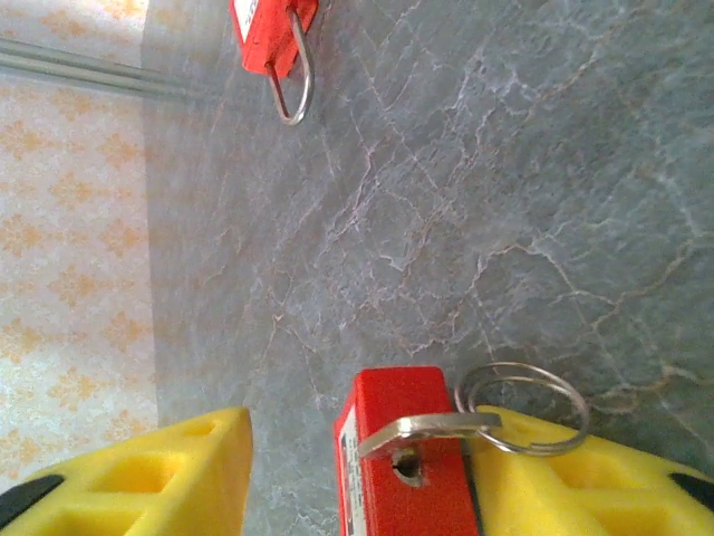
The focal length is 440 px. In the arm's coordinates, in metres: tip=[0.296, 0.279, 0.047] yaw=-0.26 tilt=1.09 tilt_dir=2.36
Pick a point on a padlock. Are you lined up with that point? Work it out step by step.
Padlock: pixel (271, 27)
Spot straight below the gripper: (363, 428)
Gap right in the picture ≈ -0.088 m
Gap up in the picture ≈ 0.131 m
Picture right, in the arm's axes = (cos(yaw), sin(yaw)) = (cos(-0.26), sin(-0.26)) = (0.966, -0.257)
Picture up, in the arm's axes = (-sin(yaw), cos(yaw)) = (0.257, 0.966)
Move = gap right × picture right + gap up × picture up = -0.088 × (0.966, -0.257) + 0.131 × (0.257, 0.966) = (-0.051, 0.149) m
New position = tip + move = (0.296, 0.279) + (-0.051, 0.149) = (0.245, 0.428) m
Distance to move = √((-0.051)² + 0.149²) = 0.157 m
Lined up (within 0.02 m)? 0.157 ≥ 0.02, so no
